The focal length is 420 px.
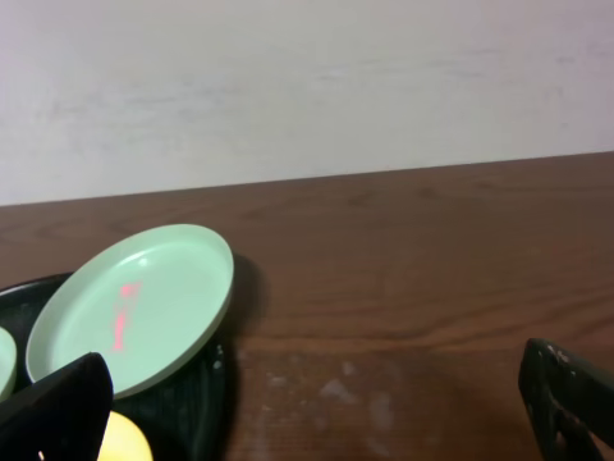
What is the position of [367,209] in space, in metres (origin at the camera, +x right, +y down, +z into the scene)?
(0.076, -0.026, 0.522)

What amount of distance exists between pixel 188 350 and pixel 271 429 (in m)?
0.081

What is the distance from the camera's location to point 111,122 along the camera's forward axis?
1.963 ft

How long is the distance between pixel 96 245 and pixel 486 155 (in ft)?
1.793

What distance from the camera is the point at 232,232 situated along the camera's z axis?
512mm

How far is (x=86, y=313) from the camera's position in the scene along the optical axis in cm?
37.7

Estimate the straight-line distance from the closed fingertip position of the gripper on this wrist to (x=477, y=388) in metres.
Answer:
0.231

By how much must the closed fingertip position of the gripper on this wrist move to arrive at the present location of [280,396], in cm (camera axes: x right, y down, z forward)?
(-1.8, 8.4, 20.1)

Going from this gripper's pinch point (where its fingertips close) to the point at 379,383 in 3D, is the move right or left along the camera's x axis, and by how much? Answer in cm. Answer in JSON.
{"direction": "right", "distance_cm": 5.2}

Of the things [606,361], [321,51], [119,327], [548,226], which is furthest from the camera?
[321,51]

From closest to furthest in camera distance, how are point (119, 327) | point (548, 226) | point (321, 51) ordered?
point (119, 327) < point (548, 226) < point (321, 51)

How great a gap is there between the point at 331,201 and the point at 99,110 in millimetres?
361

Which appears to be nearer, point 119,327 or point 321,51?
point 119,327

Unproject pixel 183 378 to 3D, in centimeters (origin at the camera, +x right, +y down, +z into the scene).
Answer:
(-9.2, 11.0, 30.8)

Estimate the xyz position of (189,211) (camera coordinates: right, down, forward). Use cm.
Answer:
(-16.3, -2.6, 57.8)

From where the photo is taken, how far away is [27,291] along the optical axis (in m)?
0.423

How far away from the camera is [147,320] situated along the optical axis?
35.5 cm

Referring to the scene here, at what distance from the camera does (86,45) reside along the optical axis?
54.7 cm

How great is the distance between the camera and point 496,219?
46.5 cm

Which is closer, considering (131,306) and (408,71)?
(131,306)

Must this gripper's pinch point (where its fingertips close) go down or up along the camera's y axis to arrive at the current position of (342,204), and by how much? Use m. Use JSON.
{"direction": "up", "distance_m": 0.068}

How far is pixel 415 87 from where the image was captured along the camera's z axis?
0.557 m

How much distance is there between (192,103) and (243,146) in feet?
0.303

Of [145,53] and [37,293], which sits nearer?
[37,293]

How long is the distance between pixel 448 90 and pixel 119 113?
1.512 ft

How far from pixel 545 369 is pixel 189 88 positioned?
57.3 cm

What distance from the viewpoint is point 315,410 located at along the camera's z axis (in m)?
0.282
